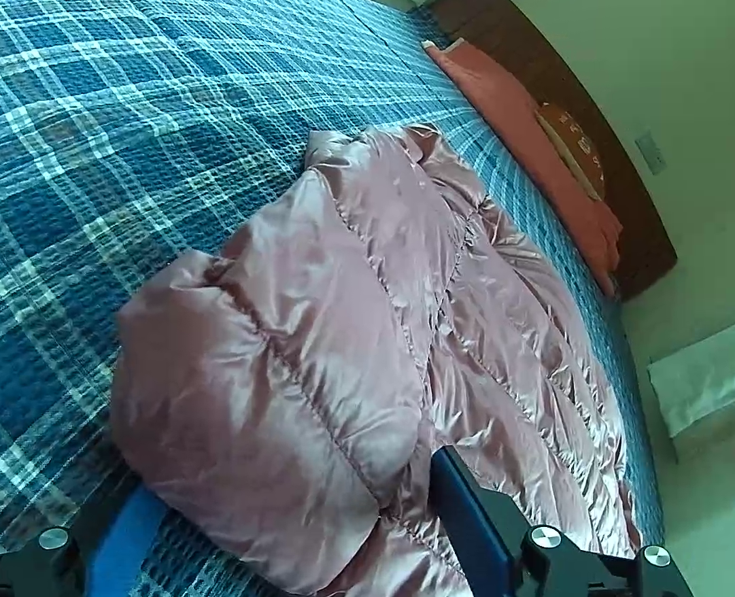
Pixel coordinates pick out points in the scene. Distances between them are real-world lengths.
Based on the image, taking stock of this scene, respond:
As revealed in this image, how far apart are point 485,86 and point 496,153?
17.79 inches

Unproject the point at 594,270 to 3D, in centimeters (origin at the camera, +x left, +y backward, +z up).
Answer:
(-74.8, -122.8, 11.1)

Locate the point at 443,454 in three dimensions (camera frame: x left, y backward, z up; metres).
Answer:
(-0.022, -0.106, -0.041)

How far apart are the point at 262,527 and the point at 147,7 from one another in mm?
296

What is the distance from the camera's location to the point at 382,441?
0.351 ft

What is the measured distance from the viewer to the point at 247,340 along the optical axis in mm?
92

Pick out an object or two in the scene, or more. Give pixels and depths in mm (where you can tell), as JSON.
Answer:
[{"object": "pink pillow", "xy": [526, 132], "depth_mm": 1154}, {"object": "pink jacket", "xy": [336, 329], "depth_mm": 110}, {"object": "dark headboard", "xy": [574, 111]}]

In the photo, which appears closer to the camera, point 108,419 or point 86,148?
point 108,419

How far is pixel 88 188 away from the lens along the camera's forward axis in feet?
0.388

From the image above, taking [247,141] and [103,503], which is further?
[247,141]

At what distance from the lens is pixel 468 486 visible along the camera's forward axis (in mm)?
92

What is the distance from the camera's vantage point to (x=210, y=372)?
3.27 inches

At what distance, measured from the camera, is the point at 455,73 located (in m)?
1.094

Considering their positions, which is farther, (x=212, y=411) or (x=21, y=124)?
(x=21, y=124)

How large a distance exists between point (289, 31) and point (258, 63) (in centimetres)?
12.9

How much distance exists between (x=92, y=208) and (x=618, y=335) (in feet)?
4.325

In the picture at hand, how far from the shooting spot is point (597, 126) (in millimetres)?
1399

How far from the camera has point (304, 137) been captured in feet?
0.796
